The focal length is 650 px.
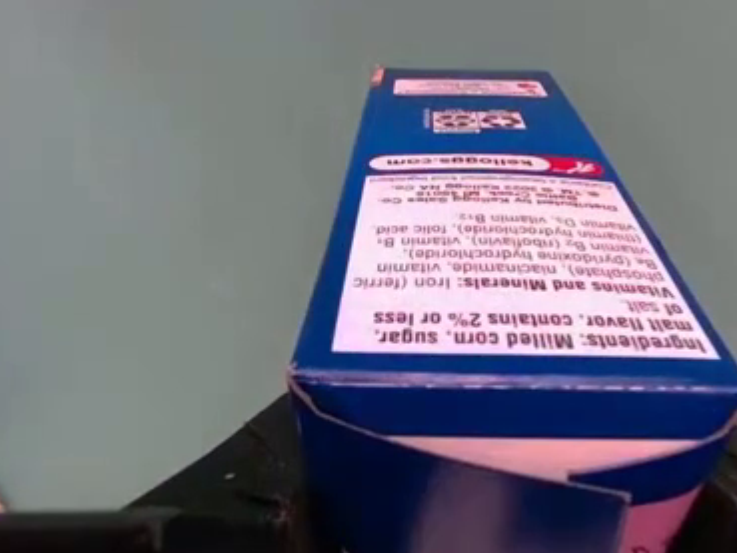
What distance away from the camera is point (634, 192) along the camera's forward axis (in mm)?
186

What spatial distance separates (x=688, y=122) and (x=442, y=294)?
0.15m

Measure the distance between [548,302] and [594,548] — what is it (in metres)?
0.02

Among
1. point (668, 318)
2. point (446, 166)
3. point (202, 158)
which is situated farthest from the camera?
point (202, 158)

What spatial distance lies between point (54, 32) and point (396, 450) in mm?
249

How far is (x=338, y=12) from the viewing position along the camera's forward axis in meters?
0.21

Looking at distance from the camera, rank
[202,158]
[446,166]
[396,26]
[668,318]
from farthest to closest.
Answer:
[202,158]
[396,26]
[446,166]
[668,318]

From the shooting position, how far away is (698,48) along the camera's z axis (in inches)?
6.96

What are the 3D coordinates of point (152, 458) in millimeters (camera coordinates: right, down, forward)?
(-82, 70, 257)

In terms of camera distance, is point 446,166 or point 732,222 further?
point 732,222

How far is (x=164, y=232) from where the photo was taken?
0.24 m

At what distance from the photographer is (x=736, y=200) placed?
6.96 inches

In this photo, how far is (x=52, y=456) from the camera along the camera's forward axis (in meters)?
0.27

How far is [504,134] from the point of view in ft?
0.36

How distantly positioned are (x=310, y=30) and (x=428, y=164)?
5.37 inches

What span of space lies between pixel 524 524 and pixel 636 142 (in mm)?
153

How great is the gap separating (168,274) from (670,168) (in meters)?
0.17

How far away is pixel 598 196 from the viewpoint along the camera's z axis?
0.09m

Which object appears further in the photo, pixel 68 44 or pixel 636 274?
pixel 68 44

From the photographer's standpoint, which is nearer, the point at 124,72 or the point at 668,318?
the point at 668,318

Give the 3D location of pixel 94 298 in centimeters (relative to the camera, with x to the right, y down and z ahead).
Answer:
(-10.4, 0.8, 25.8)

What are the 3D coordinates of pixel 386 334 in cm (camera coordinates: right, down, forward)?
(0.2, 0.6, 6.4)

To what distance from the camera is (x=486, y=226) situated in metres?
0.08
